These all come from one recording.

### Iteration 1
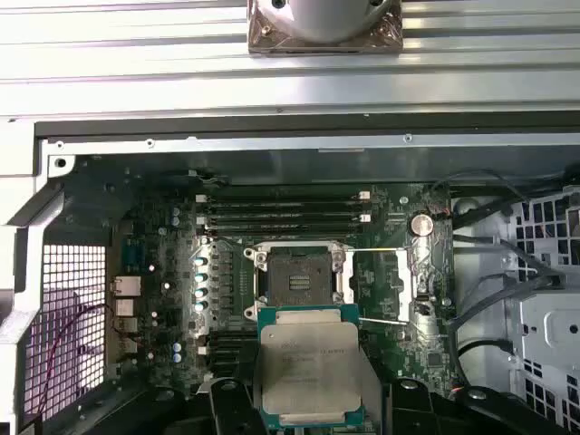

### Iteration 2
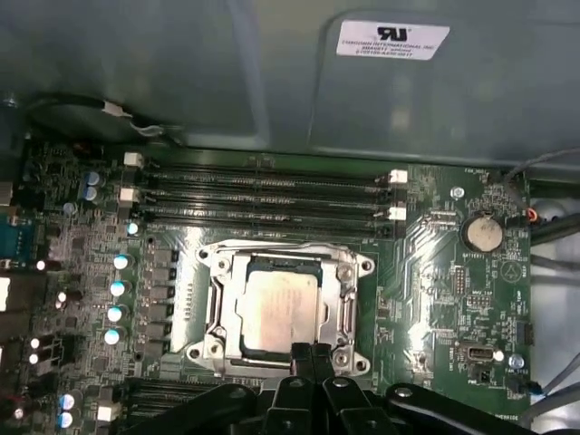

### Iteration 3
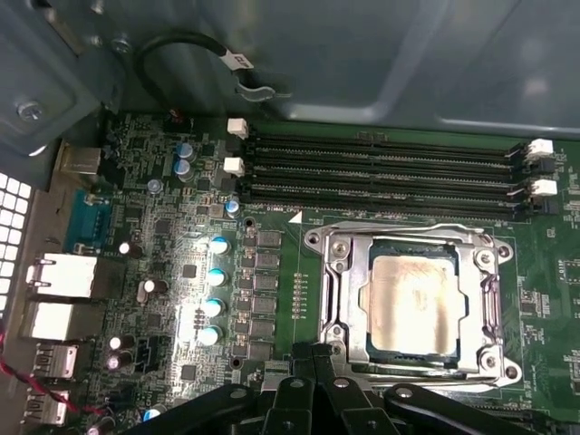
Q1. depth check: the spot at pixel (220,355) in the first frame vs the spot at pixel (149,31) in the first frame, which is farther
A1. spot at pixel (149,31) in the first frame

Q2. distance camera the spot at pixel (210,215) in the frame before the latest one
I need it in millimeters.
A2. 209

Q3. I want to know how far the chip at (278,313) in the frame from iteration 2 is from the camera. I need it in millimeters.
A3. 197

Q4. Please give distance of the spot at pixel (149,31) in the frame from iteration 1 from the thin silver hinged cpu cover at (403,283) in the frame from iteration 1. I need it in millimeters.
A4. 365

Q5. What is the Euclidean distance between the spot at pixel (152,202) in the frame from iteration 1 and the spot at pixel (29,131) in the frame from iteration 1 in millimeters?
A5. 150

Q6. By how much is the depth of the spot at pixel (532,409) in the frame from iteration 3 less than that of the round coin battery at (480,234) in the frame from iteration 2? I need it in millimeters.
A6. 43

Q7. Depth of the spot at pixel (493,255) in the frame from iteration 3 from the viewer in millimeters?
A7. 171

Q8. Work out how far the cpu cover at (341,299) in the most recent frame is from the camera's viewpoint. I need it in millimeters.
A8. 166

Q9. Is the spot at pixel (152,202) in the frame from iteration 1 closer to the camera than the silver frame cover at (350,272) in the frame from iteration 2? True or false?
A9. false

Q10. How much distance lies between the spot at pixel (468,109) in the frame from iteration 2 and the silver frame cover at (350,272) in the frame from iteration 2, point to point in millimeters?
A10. 100

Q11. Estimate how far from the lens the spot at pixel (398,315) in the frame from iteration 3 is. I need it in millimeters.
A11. 162

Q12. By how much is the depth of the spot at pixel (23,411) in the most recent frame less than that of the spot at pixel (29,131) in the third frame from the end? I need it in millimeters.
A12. 51

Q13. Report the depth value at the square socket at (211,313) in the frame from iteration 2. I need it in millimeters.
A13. 200

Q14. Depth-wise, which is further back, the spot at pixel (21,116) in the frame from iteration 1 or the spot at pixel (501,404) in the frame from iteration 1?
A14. spot at pixel (21,116) in the frame from iteration 1

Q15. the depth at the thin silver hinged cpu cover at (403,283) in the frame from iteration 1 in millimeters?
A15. 330

